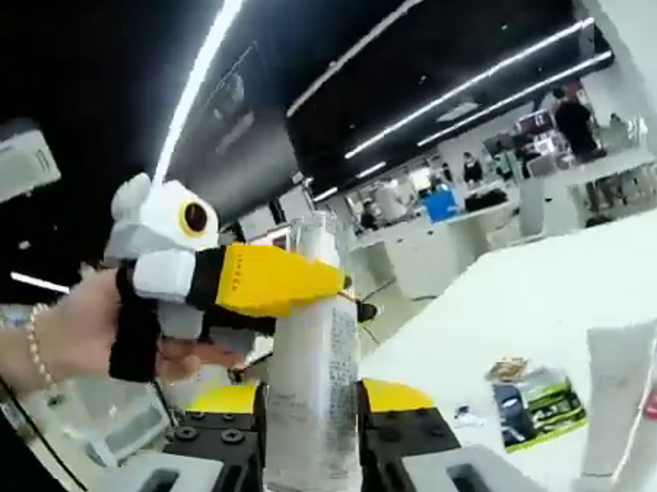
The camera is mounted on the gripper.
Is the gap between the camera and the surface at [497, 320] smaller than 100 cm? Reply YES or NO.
YES
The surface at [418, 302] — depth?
313 cm
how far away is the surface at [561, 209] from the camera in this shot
177 cm
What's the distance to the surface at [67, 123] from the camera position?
180 cm
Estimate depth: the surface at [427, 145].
585 cm
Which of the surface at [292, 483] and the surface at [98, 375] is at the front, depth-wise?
The surface at [292, 483]
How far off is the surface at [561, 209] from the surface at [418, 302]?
178 cm
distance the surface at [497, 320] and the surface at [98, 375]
71 cm
